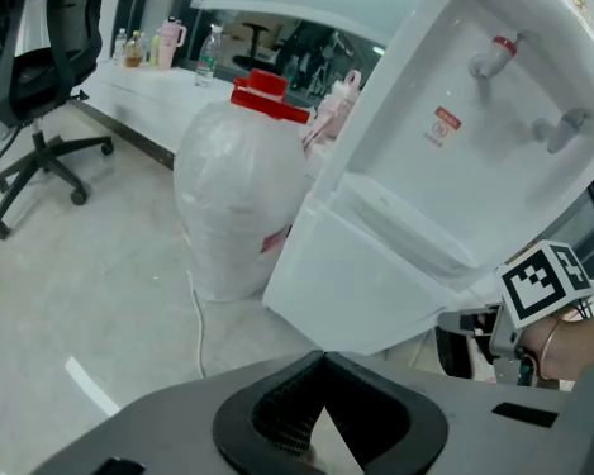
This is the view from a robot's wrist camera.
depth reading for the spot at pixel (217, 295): 499 millimeters.
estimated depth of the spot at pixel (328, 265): 318 millimeters.
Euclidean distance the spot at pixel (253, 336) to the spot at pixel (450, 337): 637 millimeters.
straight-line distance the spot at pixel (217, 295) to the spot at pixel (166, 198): 511 millimeters.
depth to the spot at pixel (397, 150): 217 millimeters.
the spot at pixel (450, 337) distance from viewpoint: 471 millimeters.
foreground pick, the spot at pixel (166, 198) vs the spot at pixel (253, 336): The spot at pixel (253, 336).
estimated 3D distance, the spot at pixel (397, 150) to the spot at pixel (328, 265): 203 millimeters.
